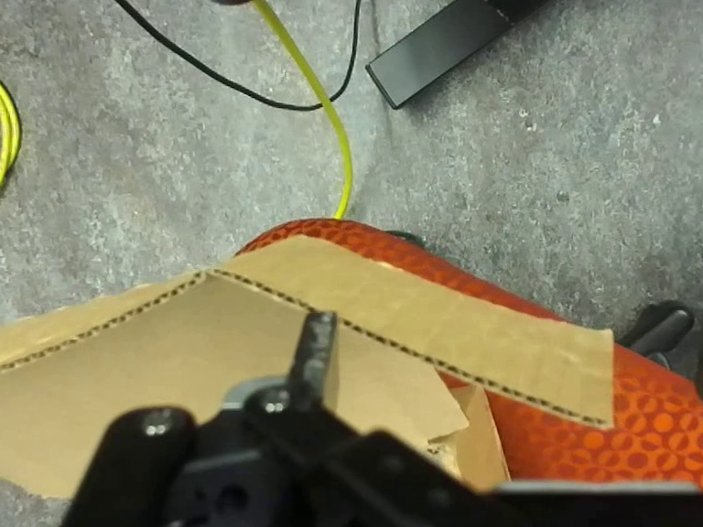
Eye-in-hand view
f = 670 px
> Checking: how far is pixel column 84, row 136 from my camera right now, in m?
about 1.057 metres
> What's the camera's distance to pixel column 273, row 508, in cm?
about 11.6 centimetres
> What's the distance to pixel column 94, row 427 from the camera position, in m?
about 0.259 metres
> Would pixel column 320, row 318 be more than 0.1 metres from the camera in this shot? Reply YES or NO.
YES
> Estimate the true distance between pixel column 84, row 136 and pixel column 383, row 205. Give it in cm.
about 48.3 centimetres
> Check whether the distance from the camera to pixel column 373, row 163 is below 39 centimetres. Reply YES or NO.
NO
